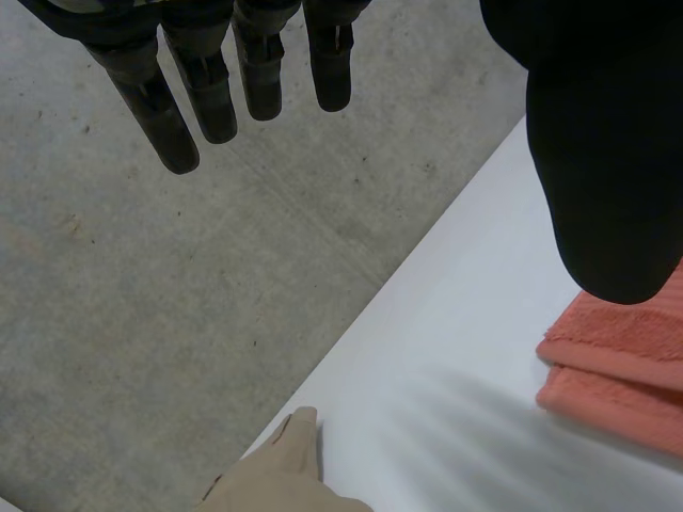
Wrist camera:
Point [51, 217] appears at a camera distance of 23 inches.
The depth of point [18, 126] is 22 inches.
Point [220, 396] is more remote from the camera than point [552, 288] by 11 inches.
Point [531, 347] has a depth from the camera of 12 inches.
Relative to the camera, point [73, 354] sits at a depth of 23 inches.
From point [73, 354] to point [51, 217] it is 8 inches.
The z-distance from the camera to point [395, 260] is 28 inches.
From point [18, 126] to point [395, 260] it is 23 inches.
